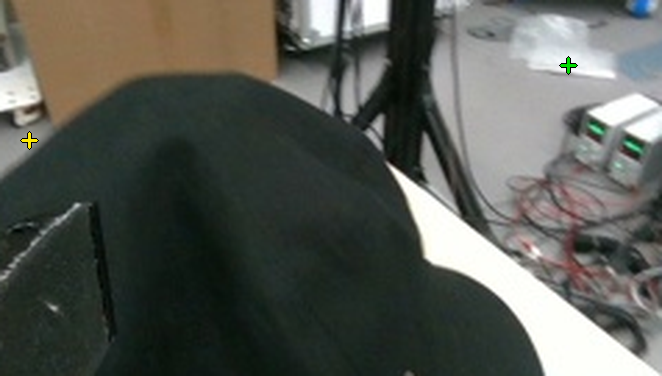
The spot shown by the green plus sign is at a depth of 2.19 meters.
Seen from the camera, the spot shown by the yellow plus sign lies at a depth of 1.81 meters.
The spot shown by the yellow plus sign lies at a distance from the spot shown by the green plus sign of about 1.83 meters.
